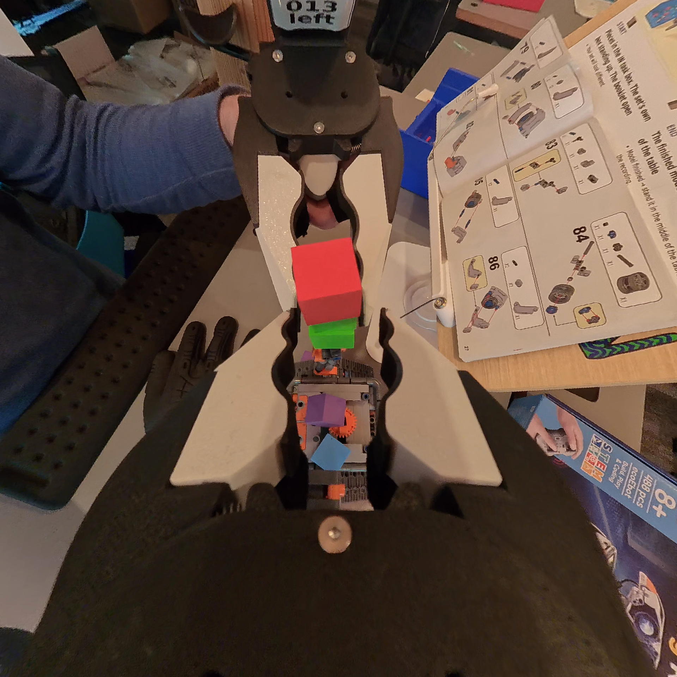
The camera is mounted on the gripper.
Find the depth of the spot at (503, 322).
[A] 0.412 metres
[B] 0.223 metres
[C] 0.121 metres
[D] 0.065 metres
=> [B] 0.223 metres
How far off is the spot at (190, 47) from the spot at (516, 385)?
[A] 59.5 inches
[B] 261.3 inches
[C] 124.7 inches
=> [C] 124.7 inches
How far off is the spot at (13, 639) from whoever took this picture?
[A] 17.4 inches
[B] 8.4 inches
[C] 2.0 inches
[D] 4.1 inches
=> [B] 8.4 inches
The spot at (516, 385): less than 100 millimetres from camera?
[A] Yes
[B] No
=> [B] No
